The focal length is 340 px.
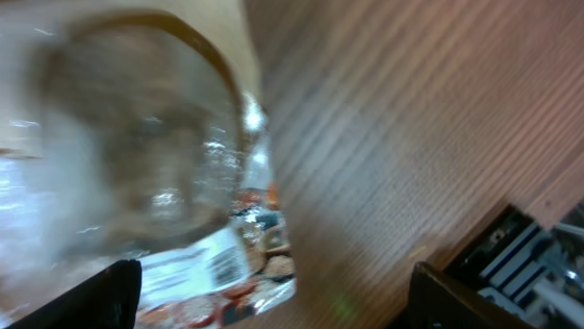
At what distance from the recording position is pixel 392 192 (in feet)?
0.677

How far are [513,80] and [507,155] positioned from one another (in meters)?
0.050

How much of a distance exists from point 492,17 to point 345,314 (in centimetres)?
20.3

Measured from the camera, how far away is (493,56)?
188 millimetres

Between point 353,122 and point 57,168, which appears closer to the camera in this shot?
point 57,168

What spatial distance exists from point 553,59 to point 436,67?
3.12 inches

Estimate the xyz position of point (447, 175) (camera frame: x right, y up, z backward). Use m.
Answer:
(0.095, -0.007, -0.214)

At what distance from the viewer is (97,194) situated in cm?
15.1

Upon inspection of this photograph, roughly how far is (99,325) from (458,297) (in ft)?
0.260

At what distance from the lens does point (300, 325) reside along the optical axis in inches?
9.09

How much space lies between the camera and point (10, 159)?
5.26 inches

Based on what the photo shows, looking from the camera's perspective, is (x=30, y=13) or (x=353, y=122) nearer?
(x=30, y=13)

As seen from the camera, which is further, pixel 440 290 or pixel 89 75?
pixel 89 75

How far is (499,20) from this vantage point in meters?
0.179

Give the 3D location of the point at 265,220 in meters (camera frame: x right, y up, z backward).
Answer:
(-0.014, -0.030, -0.185)

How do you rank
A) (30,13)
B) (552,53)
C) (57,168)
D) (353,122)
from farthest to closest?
(552,53)
(353,122)
(57,168)
(30,13)

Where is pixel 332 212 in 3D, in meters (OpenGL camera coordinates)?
(0.023, -0.028, -0.199)

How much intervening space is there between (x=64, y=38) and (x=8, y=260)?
0.354 ft

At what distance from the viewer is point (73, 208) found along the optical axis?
150 millimetres

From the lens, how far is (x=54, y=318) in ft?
0.198

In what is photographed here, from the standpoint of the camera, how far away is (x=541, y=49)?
7.71 inches

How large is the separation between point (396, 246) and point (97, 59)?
200 millimetres

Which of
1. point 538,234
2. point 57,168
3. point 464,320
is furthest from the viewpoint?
point 538,234
